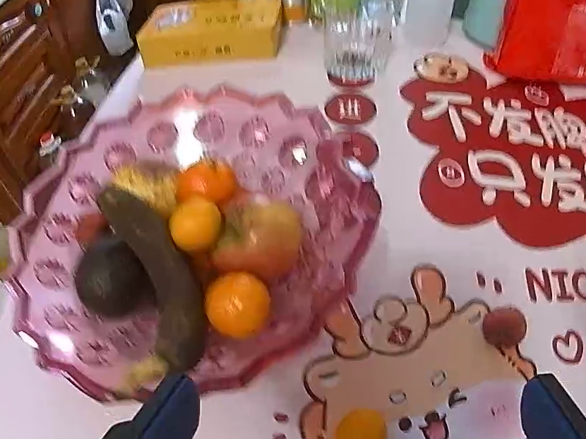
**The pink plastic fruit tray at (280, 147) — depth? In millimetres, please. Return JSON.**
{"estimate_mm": 350}

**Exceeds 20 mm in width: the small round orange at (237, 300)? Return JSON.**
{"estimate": true}

